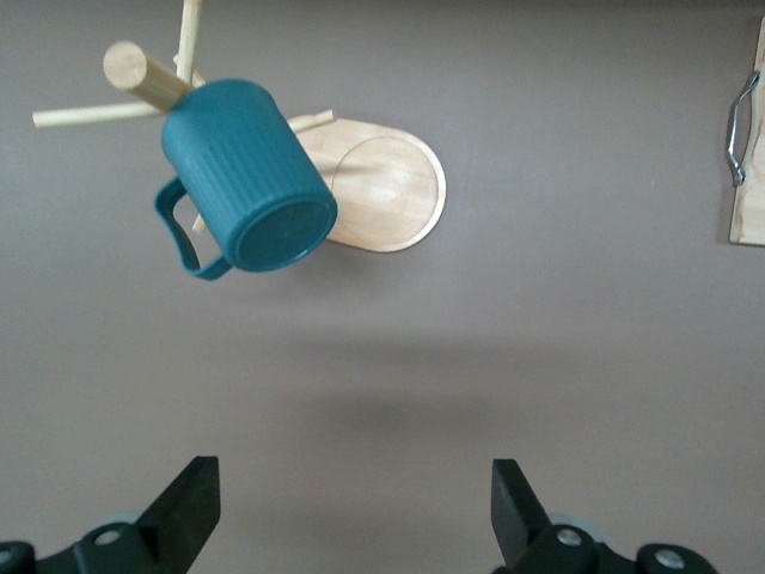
Question: is the gripper right of the cup at pixel [267, 206]
(Y/N)
Answer: Y

Question: Along the gripper's forward direction, how far do the fingertips have left to the cup at pixel [267, 206] in centimetres?
Answer: 10.1 centimeters

Question: Which vertical way does the arm shift, in its camera's picture, to aim straight at the cup at pixel [267, 206]?
Answer: Up

